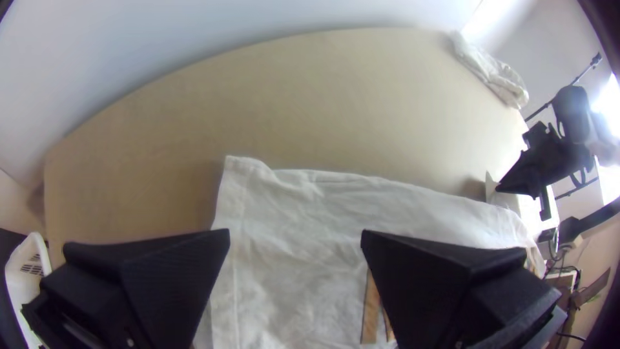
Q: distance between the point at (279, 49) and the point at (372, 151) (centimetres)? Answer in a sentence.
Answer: The distance from the point at (279, 49) to the point at (372, 151) is 22.8 centimeters.
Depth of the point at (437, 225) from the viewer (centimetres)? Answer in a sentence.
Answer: The picture puts the point at (437, 225) at a depth of 24.4 centimeters.
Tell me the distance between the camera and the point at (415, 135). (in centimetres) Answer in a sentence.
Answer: The point at (415, 135) lies at roughly 30.6 centimeters from the camera.
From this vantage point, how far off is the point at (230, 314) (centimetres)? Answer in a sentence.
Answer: In this image, the depth of the point at (230, 314) is roughly 19.7 centimeters.
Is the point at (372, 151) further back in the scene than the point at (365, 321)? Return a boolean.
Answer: True
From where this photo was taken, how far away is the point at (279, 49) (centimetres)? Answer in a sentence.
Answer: The depth of the point at (279, 49) is 33.1 centimeters.
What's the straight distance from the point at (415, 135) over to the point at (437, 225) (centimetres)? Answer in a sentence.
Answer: The real-world distance between the point at (415, 135) and the point at (437, 225) is approximately 14.3 centimeters.
